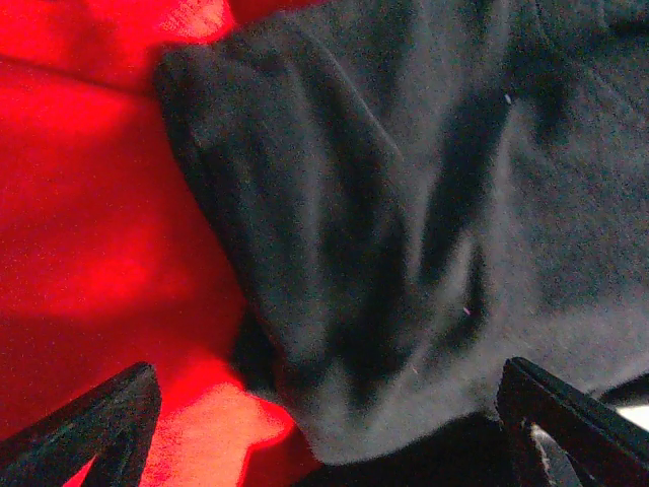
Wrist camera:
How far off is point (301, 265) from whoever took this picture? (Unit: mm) 123 millimeters
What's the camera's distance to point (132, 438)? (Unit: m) 0.084 meters
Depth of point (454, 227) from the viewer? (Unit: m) 0.147 meters
